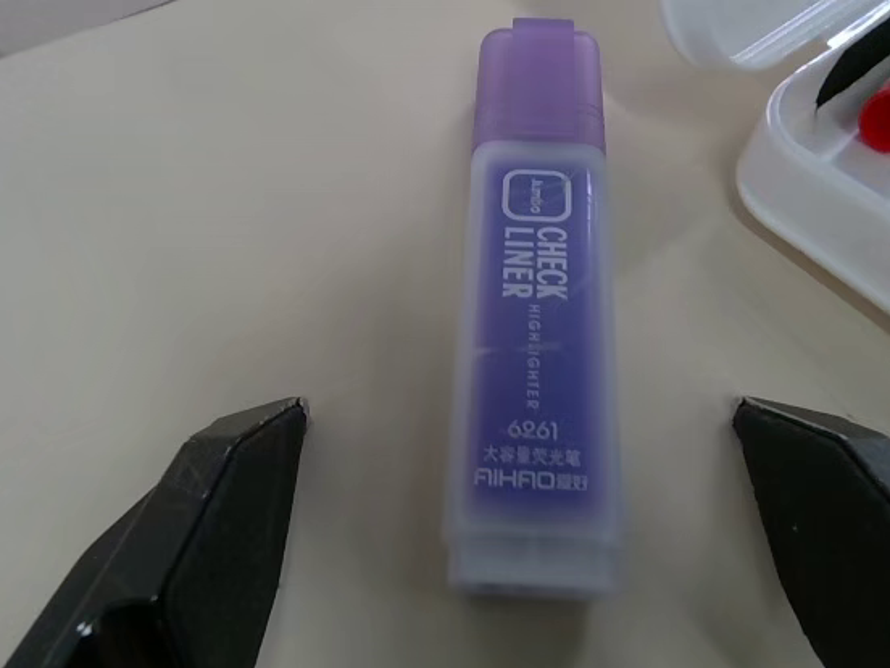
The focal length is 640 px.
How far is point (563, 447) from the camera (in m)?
0.084
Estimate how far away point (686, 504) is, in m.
0.096
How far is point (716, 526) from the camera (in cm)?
9.4
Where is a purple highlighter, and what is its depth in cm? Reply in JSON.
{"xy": [532, 507], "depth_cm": 8.1}
